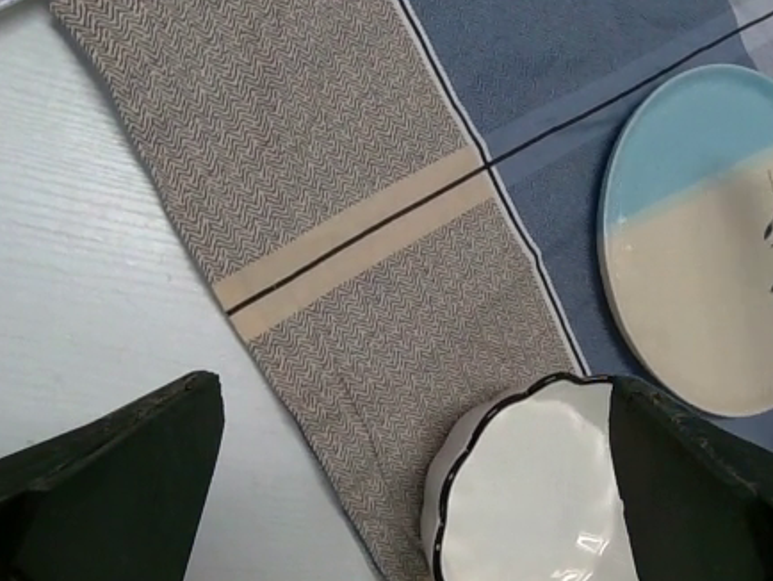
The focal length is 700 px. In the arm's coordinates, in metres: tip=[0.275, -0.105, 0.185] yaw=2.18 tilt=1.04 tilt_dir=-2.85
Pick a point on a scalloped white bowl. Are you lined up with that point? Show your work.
Scalloped white bowl: at (544, 533)
Going straight down, the gripper lands at: (238, 376)
Offset right in the picture ~ 0.153 m
Offset up in the picture ~ -0.081 m
Picture right, in the arm's axes = (cos(yaw), sin(yaw)) = (cos(2.18), sin(2.18)) = (-0.572, 0.820)
Picture up, in the arm's axes = (-sin(yaw), cos(yaw)) = (-0.820, -0.572)
Move = offset right * picture right + offset up * picture up = 0.153 * (-0.572, 0.820) + (-0.081) * (-0.820, -0.572) = (-0.021, 0.172) m
New position = tip + move = (0.275, -0.105) + (-0.021, 0.172) = (0.254, 0.067) m
Length of the move = sqrt((-0.021)**2 + 0.172**2) = 0.173 m
Lined up (within 0.02 m)? 0.173 >= 0.02, so no
